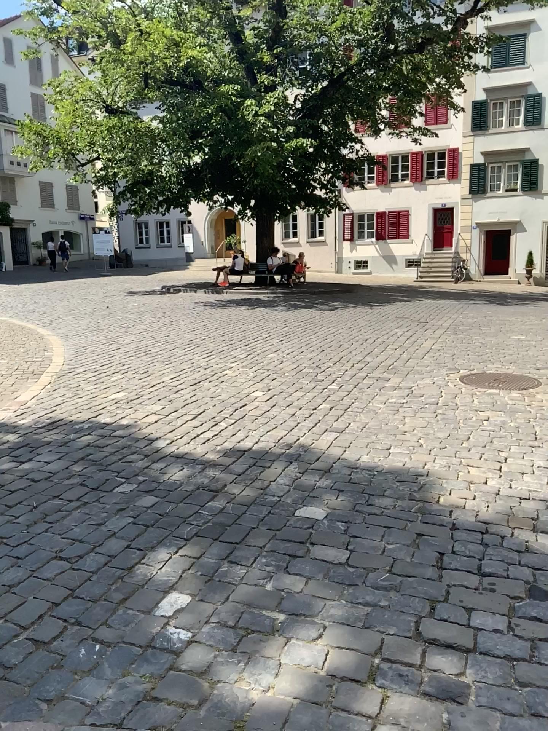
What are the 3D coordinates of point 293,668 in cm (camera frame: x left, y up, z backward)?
(-7, -107, -214)

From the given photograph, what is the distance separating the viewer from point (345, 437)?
457cm

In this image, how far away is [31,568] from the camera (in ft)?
9.30

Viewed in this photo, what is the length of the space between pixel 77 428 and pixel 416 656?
11.4 ft

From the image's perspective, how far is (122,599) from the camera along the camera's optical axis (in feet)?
8.46

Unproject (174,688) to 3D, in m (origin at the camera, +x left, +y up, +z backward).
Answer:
(0.34, -1.10, -2.06)

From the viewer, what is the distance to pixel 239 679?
2.08m

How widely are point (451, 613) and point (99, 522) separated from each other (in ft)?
6.08

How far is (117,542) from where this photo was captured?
3.06 metres

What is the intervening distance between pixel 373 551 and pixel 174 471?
62.1 inches

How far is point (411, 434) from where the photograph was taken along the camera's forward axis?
457 cm

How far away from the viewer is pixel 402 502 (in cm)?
346

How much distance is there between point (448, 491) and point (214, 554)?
149cm

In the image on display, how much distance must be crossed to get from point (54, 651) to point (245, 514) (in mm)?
1297

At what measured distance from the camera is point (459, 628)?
7.67 feet

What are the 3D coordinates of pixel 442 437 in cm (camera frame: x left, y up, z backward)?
(-124, -54, -450)

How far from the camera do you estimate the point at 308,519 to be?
328 centimetres
